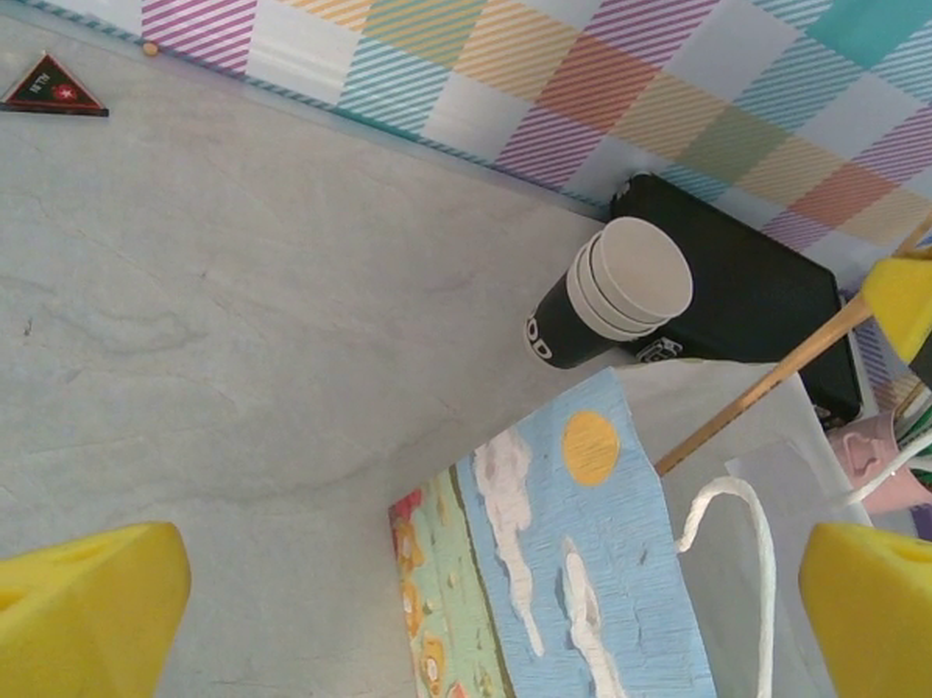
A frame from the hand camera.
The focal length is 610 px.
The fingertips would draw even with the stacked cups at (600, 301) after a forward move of 14 in.
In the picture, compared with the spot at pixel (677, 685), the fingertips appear higher.
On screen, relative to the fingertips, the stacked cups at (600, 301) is higher.
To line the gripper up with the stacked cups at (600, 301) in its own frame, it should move 3 in to the right and 4 in down.
